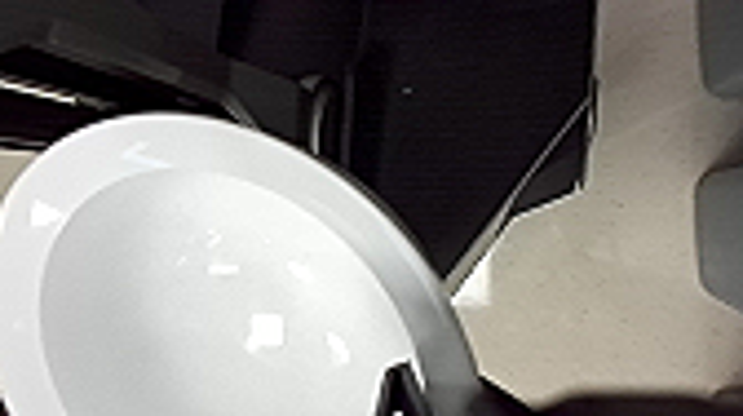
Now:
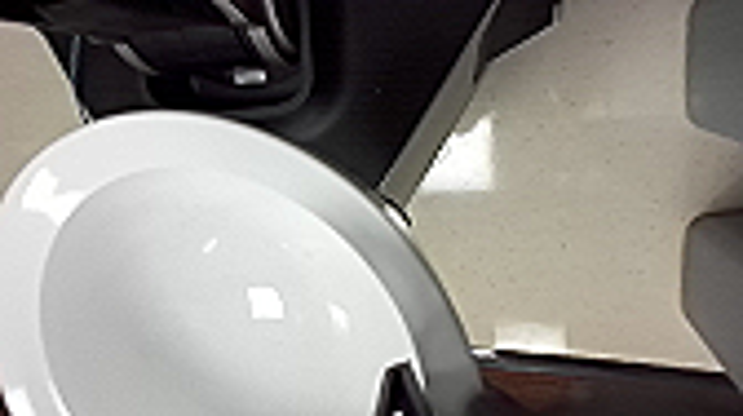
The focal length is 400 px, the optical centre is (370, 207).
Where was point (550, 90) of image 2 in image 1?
[563, 240]
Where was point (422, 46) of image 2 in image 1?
[455, 206]
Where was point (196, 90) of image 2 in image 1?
hidden
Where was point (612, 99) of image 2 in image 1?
[625, 257]
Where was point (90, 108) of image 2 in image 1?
hidden
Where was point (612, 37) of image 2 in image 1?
[623, 199]
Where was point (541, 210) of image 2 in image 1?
[553, 360]
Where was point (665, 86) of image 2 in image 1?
[677, 251]
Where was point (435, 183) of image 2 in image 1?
hidden
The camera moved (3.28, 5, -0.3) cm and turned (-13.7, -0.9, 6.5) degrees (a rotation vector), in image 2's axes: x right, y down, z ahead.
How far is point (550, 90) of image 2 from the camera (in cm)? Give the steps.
Same point in image 1: (563, 240)
Lens distortion: small
Without the rotation = (563, 240) rotated by (13.7, 0.9, -6.5) degrees = (571, 121)
Parallax in y = 121 - 90 = 31 px
Pixels from centre = 121 - 207 = -86 px
Depth = (focal length * move down - pixels from centre * move ahead) / parallax = (400 * 5 - (-86) * (-0.3)) / 31 = (2000 - 25.8) / 31 = 1974.2 / 31 = 63.7 cm
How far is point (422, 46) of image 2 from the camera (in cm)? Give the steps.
Same point in image 1: (455, 206)
Lens distortion: small
Without the rotation = (455, 206) rotated by (13.7, 0.9, -6.5) degrees = (458, 98)
Parallax in y = 98 - 46 = 52 px
Pixels from centre = 98 - 207 = -109 px
Depth = (focal length * move down - pixels from centre * move ahead) / parallax = (400 * 5 - (-109) * (-0.3)) / 52 = (2000 - 32.7) / 52 = 1967.3 / 52 = 37.8 cm
